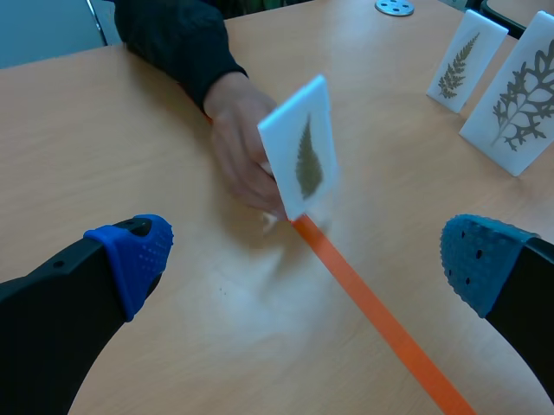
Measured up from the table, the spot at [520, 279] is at 8.0 inches.
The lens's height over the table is 10.8 inches.
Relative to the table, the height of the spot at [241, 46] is 0.0 inches.
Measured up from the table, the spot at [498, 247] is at 8.0 inches.
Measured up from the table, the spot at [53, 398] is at 7.7 inches.
